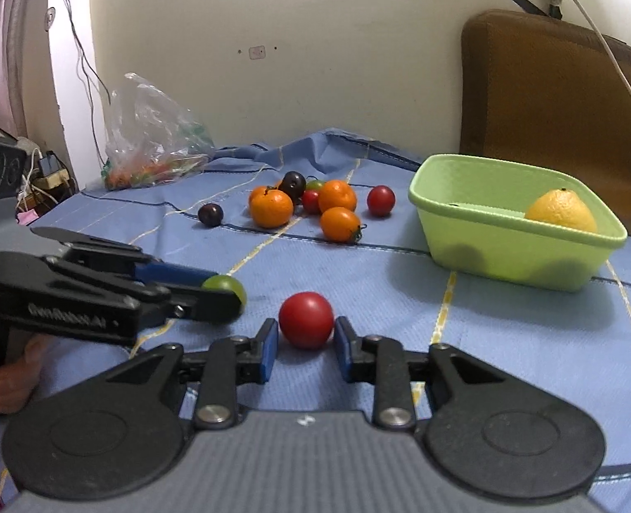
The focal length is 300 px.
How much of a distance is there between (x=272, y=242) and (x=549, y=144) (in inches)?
16.27

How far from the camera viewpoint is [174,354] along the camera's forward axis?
0.274ft

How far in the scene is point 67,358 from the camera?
155mm

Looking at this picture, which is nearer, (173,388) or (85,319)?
(173,388)

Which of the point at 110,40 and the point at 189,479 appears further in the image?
the point at 110,40

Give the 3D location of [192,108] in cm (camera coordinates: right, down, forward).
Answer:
(-26.2, -31.9, 57.1)

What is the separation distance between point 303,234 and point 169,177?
368mm

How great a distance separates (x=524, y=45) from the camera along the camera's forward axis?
0.887ft

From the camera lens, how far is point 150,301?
12.1 centimetres

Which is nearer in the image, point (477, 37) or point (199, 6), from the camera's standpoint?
point (477, 37)

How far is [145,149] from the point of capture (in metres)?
0.487

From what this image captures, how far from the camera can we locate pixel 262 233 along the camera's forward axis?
0.284 m

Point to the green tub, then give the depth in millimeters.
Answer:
(518, 252), 165 millimeters

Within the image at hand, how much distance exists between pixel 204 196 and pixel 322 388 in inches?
13.18

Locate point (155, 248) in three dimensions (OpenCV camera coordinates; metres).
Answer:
(-0.160, -0.008, 0.280)

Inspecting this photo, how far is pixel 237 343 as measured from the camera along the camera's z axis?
0.101 m

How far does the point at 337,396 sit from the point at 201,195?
0.350 meters

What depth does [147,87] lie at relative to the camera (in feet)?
1.338
